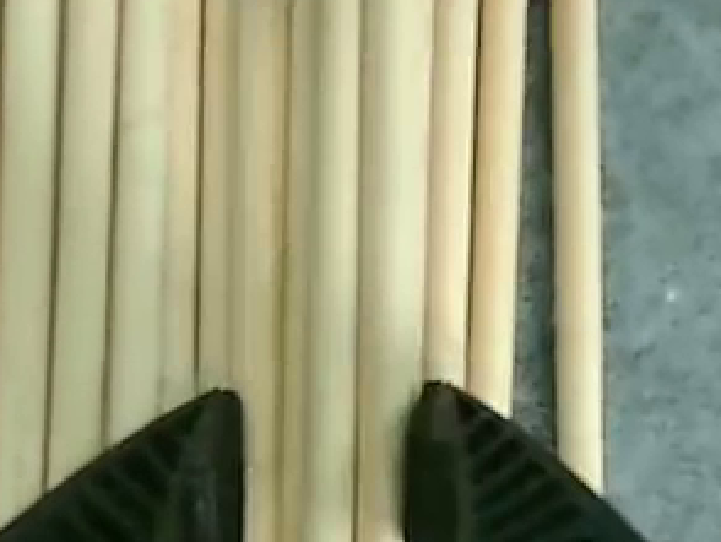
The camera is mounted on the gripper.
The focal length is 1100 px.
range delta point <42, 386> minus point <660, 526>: -2.3 centimeters.
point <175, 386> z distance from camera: 12.3 centimeters.
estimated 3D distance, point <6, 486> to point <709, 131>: 9.4 centimeters.
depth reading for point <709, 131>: 14.0 centimeters.
